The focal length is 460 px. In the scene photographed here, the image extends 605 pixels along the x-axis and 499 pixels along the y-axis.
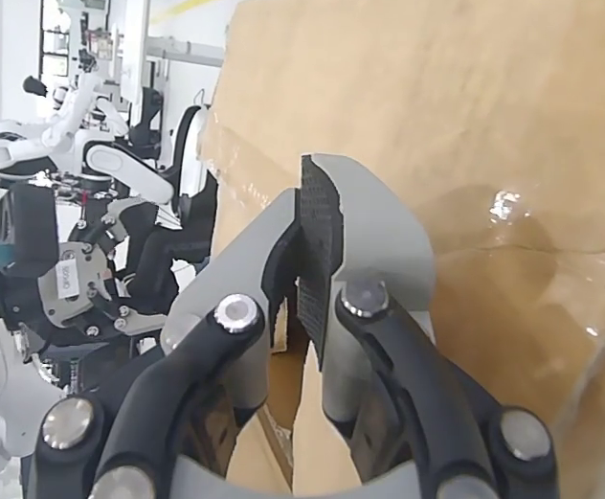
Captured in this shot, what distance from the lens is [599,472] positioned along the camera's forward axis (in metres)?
0.102

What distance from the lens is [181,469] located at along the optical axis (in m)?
0.067

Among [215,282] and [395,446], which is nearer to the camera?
[395,446]

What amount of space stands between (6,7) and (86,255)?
7702 millimetres

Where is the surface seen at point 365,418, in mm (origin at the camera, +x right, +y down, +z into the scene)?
(11, 31, 90)

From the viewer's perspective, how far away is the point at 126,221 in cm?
46.0

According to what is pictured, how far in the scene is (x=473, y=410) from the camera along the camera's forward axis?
0.077 metres

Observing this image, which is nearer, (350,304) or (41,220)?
(350,304)

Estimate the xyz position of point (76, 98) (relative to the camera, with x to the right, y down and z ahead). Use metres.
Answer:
(-1.008, -0.660, 1.963)

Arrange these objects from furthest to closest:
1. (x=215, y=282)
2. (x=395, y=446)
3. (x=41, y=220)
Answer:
1. (x=41, y=220)
2. (x=215, y=282)
3. (x=395, y=446)

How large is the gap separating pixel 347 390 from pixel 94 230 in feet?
1.331

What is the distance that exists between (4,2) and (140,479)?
8092mm

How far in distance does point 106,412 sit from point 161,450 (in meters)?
0.015

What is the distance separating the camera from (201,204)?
2197mm

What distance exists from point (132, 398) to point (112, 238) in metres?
0.416

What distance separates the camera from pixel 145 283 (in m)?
2.139

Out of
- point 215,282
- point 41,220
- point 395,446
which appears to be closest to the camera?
point 395,446

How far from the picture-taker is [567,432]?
10.2 centimetres

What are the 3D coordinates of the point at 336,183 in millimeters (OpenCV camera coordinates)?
(7, -16, 109)

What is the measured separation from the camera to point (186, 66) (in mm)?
3368

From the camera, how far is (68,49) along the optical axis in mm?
6033

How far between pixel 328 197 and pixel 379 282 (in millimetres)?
28
